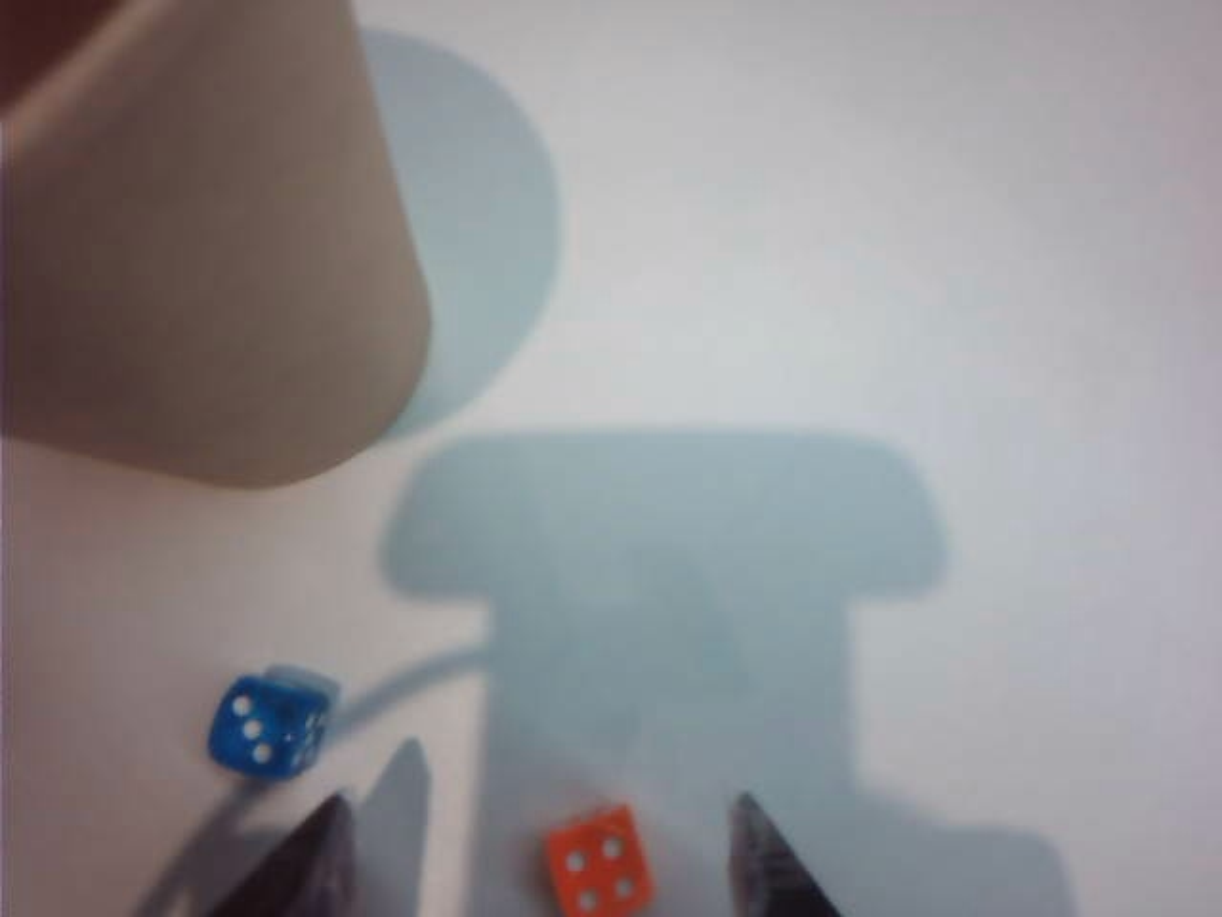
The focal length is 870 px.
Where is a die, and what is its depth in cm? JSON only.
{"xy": [598, 864], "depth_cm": 11.5}
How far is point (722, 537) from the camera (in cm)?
13.6
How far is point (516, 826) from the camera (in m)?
0.126
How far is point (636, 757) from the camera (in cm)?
12.9
